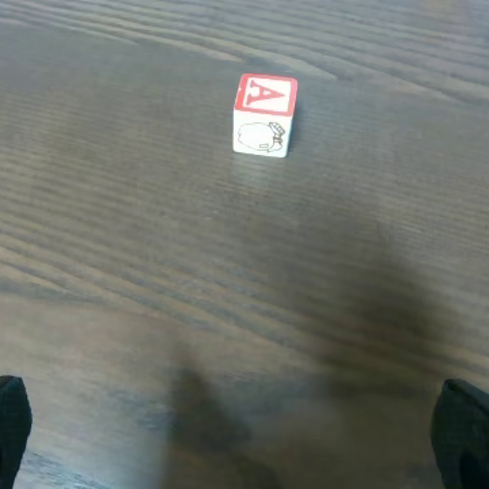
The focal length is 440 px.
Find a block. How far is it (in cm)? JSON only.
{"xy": [265, 106], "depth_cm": 22.4}
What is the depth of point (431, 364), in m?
0.187
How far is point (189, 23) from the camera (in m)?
0.310
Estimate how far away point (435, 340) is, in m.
0.192
